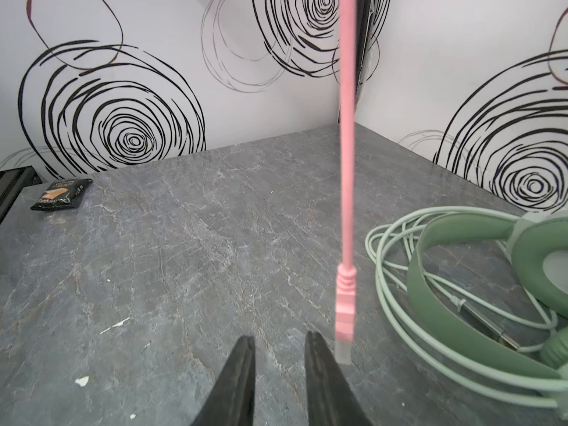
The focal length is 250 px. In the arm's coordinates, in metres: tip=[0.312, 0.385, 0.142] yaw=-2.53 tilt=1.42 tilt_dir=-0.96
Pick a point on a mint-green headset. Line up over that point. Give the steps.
Mint-green headset: pixel (564, 264)
Spot straight below the gripper: below the image
Gap right in the image ≈ 0.263 m
Gap up in the image ≈ 0.101 m
Image right, in the arm's axes = (cos(yaw), sin(yaw)) = (cos(-2.53), sin(-2.53)) = (-0.819, -0.574)
Image up, in the arm's axes = (-sin(yaw), cos(yaw)) = (0.574, -0.819)
Move = gap right · image right + gap up · image up = 0.263 · (-0.819, -0.574) + 0.101 · (0.574, -0.819) = (-0.157, -0.234) m
New position = tip + move = (0.312, 0.385) + (-0.157, -0.234) = (0.155, 0.151) m
Length of the move = √((-0.157)² + (-0.234)²) = 0.282 m
Lined up to begin with (within 0.02 m)? 0.282 ≥ 0.02, so no
